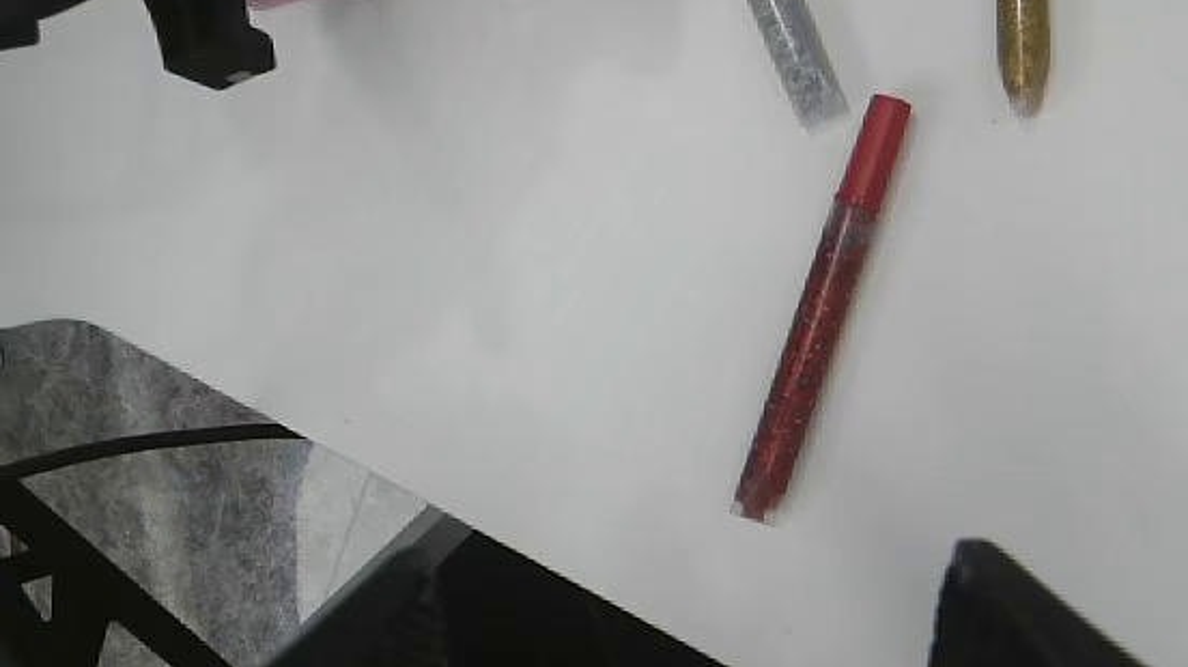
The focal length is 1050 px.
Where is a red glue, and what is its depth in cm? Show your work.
Pixel: (825, 308)
Endpoints: (753, 517), (895, 98)
Size in the image = sqrt((895 - 753)^2 + (517 - 98)^2) = 442 px
Real size: about 12.9 cm
Depth = focal length * real size / size in the image = 1050 * 12.9 / 442 = 30.6 cm
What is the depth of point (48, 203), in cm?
41.0
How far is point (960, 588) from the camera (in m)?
0.107
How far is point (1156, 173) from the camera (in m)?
0.292
